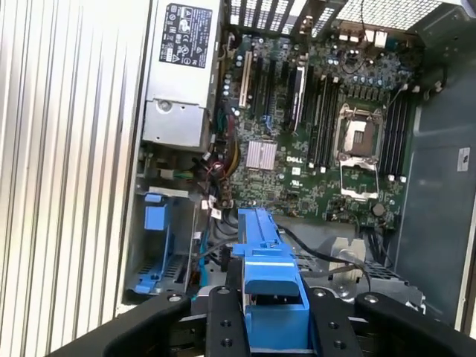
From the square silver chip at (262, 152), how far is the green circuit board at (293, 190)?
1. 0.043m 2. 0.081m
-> 2
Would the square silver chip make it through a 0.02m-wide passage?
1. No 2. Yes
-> 1
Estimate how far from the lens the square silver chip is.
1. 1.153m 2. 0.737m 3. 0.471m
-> 3
